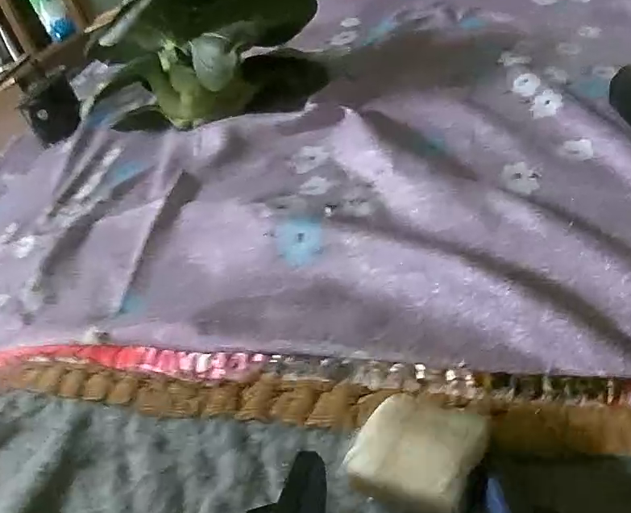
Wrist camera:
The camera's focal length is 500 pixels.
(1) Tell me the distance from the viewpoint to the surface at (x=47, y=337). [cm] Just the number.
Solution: 22.7
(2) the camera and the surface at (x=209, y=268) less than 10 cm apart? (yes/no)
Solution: No
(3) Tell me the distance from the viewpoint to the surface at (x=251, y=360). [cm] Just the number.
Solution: 16.4
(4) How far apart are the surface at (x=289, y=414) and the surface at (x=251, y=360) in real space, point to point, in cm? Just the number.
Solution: 2.6
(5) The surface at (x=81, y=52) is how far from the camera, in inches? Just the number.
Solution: 50.6
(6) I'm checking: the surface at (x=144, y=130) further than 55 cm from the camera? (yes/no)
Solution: No
